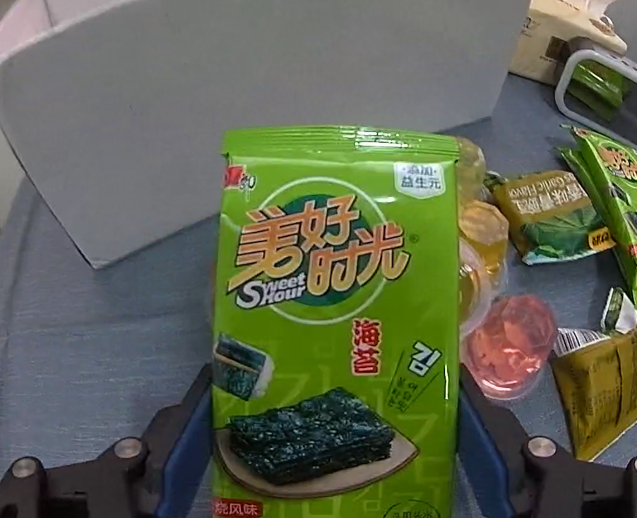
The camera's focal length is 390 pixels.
**Of the spot at pixel (x=370, y=107) and the spot at pixel (x=349, y=69), which lies nearer to the camera?**
The spot at pixel (x=349, y=69)

**Ranking the spot at pixel (x=344, y=494) and the spot at pixel (x=487, y=188) by distance from the camera, which comes out farther?**
The spot at pixel (x=487, y=188)

**Distance of the spot at pixel (x=185, y=250) from the lens? A rough figure will do. Don't use digits.**
Nineteen centimetres

**The spot at pixel (x=101, y=221) is how far from the camera? A rough figure will do. Don't use digits.**
Sixteen centimetres

**Estimate the distance from the camera to the spot at pixel (x=350, y=444). A rough figure will do. Don't use digits.**
Ten centimetres

